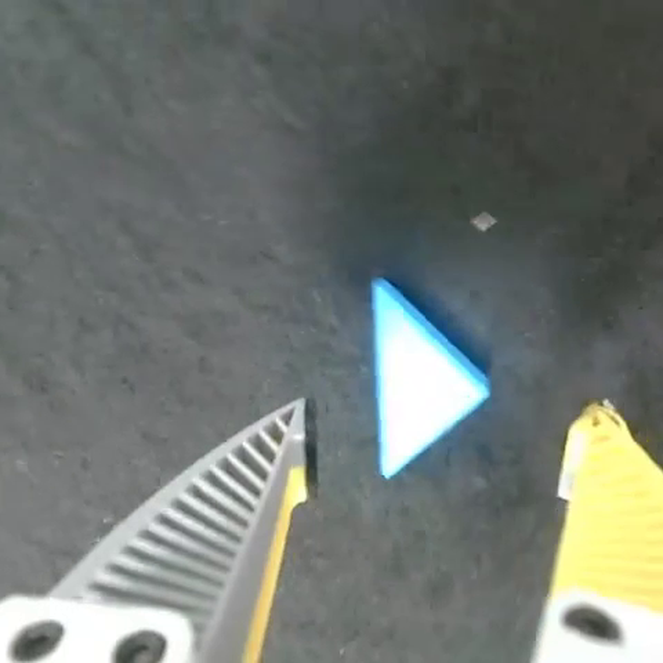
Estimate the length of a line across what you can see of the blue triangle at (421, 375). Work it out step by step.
True span ≈ 2.6 cm
Edge pixels: (375, 378), (486, 372)
Span in pixels = √((486 − 375)² + (378 − 372)²) = 111 px
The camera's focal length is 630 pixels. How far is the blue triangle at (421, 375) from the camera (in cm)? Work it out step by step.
Depth = focal length × true span / span in pixels = 630 × 2.6 / 111 = 14.8 cm
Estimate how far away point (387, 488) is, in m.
0.162
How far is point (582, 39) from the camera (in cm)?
12.3
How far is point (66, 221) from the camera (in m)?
0.149
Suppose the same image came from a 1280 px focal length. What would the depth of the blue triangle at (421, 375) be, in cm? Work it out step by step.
Depth = focal length × true span / span in pixels = 1280 × 2.6 / 111 = 30.0 cm
